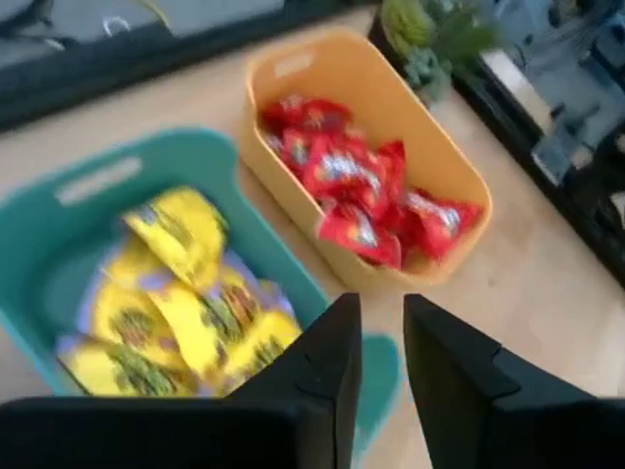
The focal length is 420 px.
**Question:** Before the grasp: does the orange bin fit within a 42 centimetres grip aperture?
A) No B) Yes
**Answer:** B)

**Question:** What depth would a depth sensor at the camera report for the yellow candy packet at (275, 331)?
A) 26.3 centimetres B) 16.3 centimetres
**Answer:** A)

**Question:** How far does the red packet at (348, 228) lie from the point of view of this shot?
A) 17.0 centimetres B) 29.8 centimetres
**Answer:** B)

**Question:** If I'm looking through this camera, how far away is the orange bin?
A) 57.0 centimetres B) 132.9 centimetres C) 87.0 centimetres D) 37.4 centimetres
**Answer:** D)

